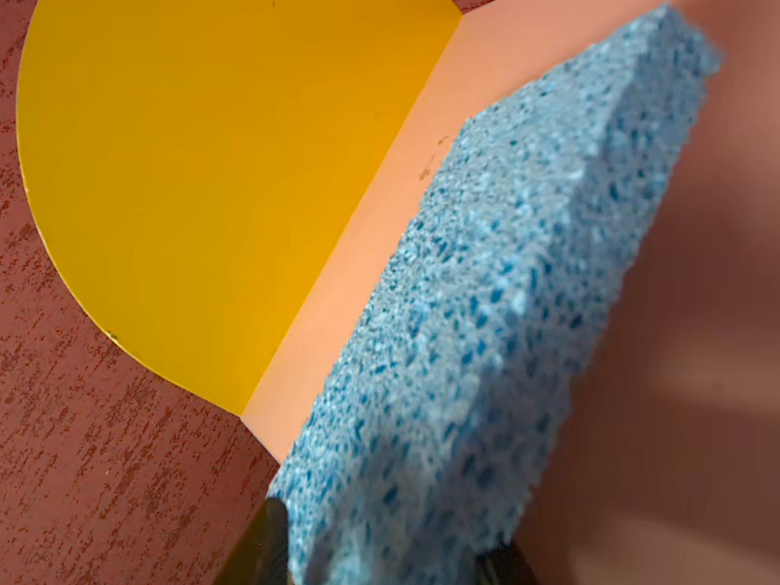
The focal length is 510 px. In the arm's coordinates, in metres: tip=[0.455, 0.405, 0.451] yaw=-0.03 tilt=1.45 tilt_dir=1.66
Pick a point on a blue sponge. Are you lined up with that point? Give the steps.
Blue sponge: pixel (416, 460)
Where the gripper would land, going straight down: (359, 525)
Error right in the picture ~ 0.021 m
Error up in the picture ~ 0.001 m
Picture right, in the arm's axes = (cos(yaw), sin(yaw)) = (cos(-0.03), sin(-0.03)) = (1.000, -0.030)
Picture up, in the arm's axes = (-sin(yaw), cos(yaw)) = (0.030, 1.000)
Move = error right * picture right + error up * picture up = 0.021 * (1.000, -0.030) + 0.001 * (0.030, 1.000) = (0.021, 0.000) m
Target = tip + move = (0.455, 0.405) + (0.021, 0.000) = (0.476, 0.405) m
Distance to move = sqrt(0.021**2 + 0.000**2) = 0.021 m
Lined up (within 0.02 m)? 0.021 >= 0.02, so no
